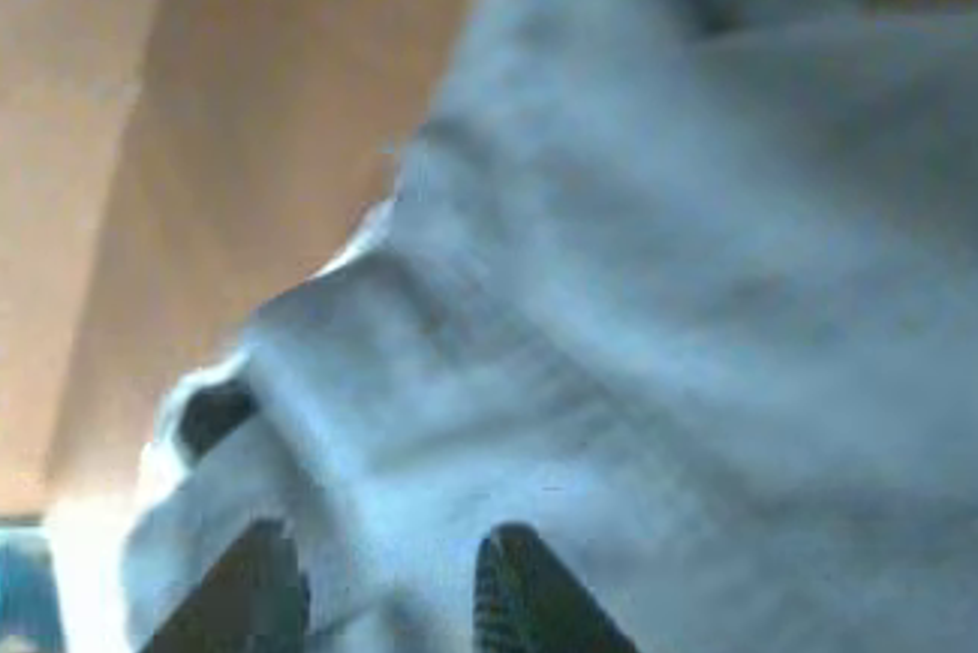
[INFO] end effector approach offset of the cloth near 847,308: 52 mm
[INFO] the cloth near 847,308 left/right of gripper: right
